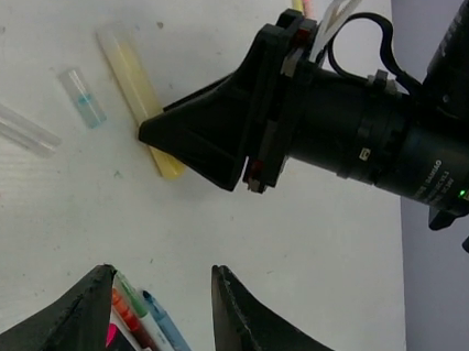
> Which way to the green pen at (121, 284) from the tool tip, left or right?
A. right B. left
B.
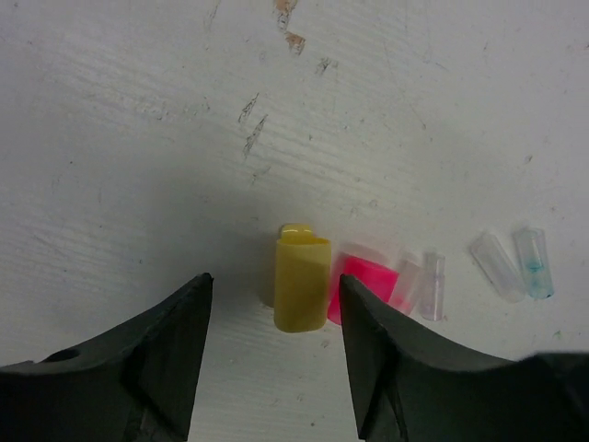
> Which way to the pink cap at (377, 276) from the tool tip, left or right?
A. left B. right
B.
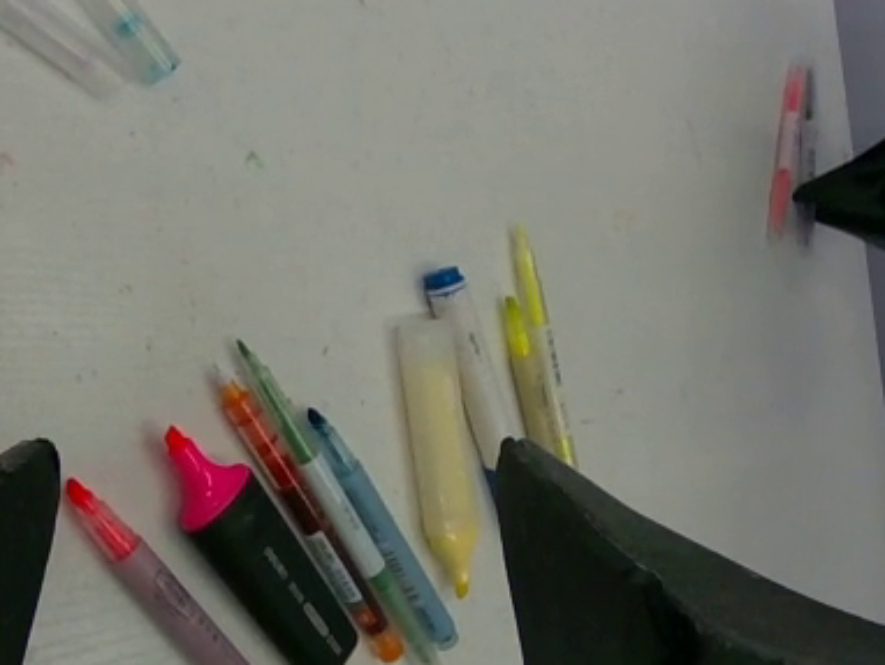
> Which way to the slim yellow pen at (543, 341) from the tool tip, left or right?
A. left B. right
B.
